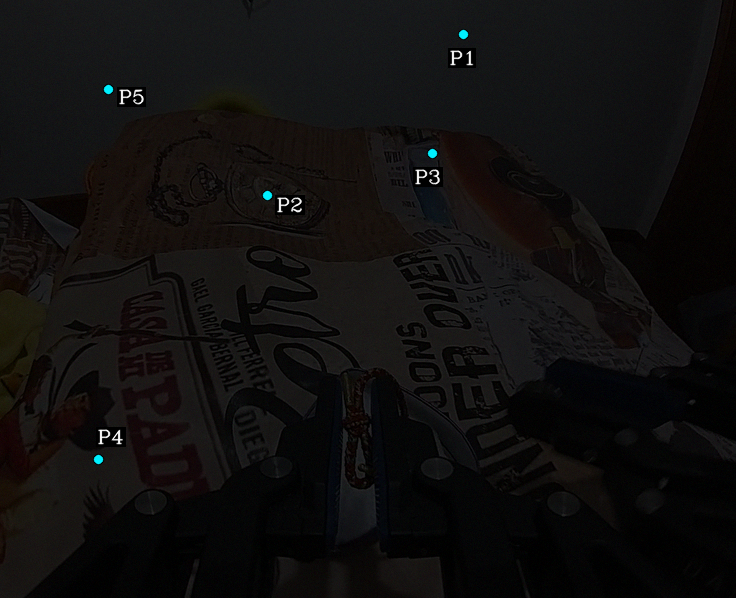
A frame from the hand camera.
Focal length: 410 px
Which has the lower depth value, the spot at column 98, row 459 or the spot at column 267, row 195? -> the spot at column 98, row 459
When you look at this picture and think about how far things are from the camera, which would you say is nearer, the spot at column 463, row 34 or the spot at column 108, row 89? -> the spot at column 108, row 89
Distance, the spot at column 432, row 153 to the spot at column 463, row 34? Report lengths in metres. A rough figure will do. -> around 0.82 meters
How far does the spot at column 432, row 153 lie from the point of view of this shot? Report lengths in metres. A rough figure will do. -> around 0.66 meters
